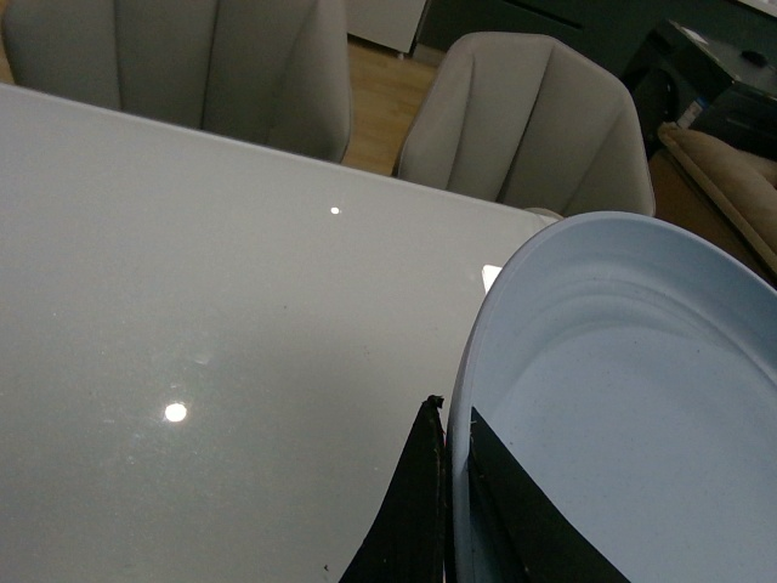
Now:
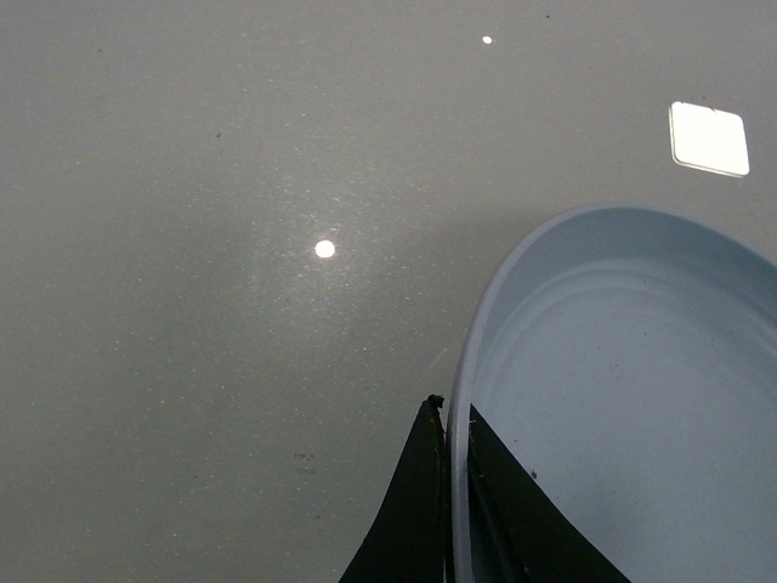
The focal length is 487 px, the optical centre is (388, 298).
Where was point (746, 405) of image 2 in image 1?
[362, 518]
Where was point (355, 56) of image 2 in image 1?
[180, 343]
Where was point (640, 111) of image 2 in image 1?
[336, 364]
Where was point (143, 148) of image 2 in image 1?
[50, 406]
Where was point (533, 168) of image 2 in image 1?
[274, 402]
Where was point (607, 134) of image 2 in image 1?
[317, 379]
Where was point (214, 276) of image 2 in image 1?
[90, 479]
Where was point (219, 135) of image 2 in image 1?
[96, 395]
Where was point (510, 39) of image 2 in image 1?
[269, 327]
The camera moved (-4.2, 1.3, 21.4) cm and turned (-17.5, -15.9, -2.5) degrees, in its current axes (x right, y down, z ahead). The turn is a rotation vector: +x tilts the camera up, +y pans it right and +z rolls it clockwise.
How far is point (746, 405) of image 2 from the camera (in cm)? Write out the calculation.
Match in image 1: (362, 518)
Lens distortion: small
Without the rotation = (362, 518) rotated by (17.5, 15.9, 2.5) degrees = (491, 360)
Parallax in x = 491 − 746 = -255 px
Pixels from centre = 491 − 388 = 103 px
Depth = (focal length × move right − pixels from centre × move ahead) ÷ parallax = (487 × (-4.2) − 103 × 21.4) ÷ (-255) = (-2045.4 − 2204.2) ÷ (-255) = -4249.6 ÷ (-255) = 16.7 cm
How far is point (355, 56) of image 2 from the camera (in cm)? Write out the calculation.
Match in image 1: (180, 343)
Lens distortion: small
Without the rotation = (180, 343) rotated by (17.5, 15.9, 2.5) degrees = (326, 188)
Parallax in y = 188 − 56 = 132 px
Pixels from centre = 188 − 298 = -110 px
Depth = (focal length × move down − pixels from centre × move ahead) ÷ parallax = (487 × 1.3 − (-110) × 21.4) ÷ 132 = (633.1 − (-2354)) ÷ 132 = 2987.1 ÷ 132 = 22.6 cm
